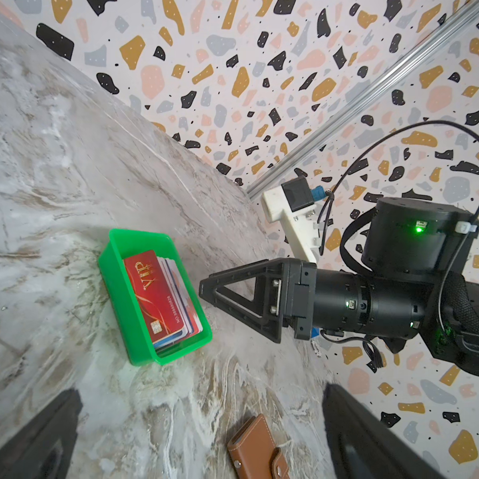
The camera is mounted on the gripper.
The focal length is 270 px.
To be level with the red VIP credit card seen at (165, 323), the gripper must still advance 0.15 m.
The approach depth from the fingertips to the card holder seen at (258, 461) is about 0.10 m.
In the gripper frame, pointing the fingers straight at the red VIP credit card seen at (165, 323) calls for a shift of 0.03 m left and 0.09 m down.
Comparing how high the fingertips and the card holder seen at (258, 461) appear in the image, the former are higher.
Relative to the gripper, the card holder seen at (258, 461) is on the right.
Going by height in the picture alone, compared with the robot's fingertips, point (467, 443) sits lower.
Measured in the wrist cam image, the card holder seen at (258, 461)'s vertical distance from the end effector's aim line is 0.24 m down.
